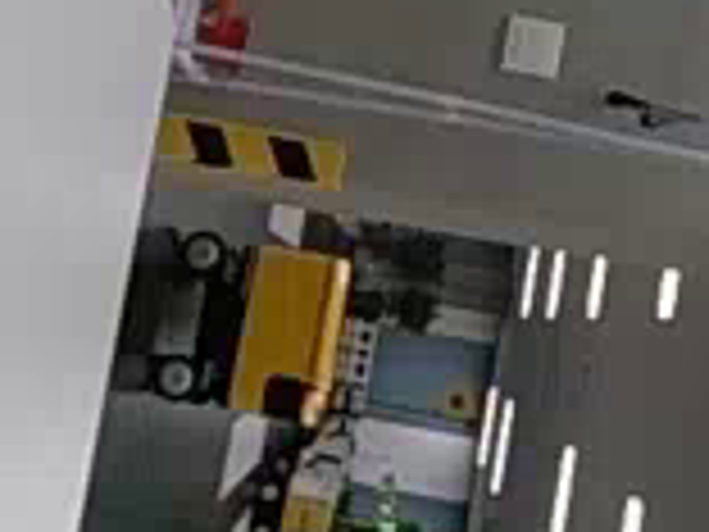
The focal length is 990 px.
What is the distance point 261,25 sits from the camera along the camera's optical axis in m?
2.207

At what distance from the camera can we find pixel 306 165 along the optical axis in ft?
7.174

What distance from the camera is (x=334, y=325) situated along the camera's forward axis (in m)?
4.321

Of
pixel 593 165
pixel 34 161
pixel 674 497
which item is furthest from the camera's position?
pixel 674 497

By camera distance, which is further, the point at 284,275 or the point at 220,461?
the point at 220,461

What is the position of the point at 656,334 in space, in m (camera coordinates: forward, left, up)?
(6.676, -2.025, -0.452)

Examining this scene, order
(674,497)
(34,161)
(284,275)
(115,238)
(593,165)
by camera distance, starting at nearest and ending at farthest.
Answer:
(34,161), (115,238), (593,165), (284,275), (674,497)

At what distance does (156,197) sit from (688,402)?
353.6cm

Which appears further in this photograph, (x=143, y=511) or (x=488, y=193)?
(x=143, y=511)

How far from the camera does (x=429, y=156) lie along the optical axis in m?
2.173

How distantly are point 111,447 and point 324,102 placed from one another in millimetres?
2162

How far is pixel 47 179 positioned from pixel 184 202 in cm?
381.4

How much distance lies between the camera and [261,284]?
422.1 cm

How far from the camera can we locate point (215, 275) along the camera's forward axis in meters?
4.341

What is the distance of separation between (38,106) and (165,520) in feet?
15.733

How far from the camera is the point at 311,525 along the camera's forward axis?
8.688 meters

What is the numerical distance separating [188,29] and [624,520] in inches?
219.21

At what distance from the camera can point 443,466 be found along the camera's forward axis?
40.616 ft

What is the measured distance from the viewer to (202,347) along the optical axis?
4354 millimetres

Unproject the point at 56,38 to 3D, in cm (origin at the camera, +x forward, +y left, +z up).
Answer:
(44.8, 13.8, 10.5)

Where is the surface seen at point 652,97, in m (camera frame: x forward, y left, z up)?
(2.129, -0.643, 0.366)

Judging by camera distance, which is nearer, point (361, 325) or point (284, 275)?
point (284, 275)

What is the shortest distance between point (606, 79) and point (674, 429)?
14.135 ft
